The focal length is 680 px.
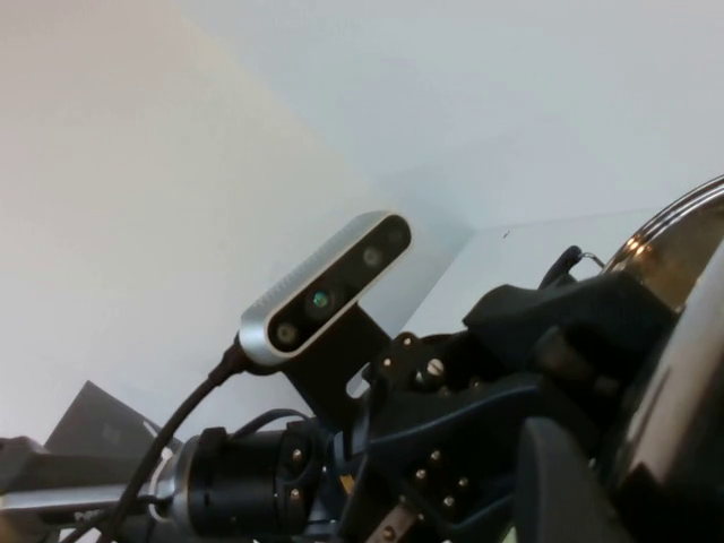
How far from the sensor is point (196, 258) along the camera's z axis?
136.9 cm

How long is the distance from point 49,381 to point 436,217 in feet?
2.651

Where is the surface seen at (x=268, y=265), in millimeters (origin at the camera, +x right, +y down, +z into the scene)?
(-192, -45, 1441)

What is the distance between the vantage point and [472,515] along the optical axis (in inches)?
7.77

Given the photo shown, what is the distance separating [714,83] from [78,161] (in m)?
1.010

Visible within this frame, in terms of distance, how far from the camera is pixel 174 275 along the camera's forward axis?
1349 mm

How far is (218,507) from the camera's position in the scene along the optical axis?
337 mm

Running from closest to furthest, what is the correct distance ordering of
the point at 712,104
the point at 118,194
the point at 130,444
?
1. the point at 712,104
2. the point at 130,444
3. the point at 118,194

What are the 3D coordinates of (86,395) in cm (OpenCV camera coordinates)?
(-46.2, 18.4, 117.0)

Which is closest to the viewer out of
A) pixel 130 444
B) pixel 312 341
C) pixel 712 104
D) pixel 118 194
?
pixel 312 341

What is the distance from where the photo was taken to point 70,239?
1.244 m

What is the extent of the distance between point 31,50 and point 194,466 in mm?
1056

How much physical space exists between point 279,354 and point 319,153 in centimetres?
125.1

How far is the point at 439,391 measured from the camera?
230 millimetres

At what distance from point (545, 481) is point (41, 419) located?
4.376 ft

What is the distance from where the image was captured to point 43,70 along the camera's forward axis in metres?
1.171

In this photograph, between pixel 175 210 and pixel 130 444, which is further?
pixel 175 210

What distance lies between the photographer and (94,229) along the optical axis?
1.256 metres

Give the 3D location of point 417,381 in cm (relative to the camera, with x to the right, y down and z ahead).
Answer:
(2.1, 3.4, 24.3)

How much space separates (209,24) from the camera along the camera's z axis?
51.40 inches

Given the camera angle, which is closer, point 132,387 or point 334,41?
point 334,41

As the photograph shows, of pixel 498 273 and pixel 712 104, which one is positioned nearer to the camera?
pixel 712 104

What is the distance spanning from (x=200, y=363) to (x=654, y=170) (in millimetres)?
930
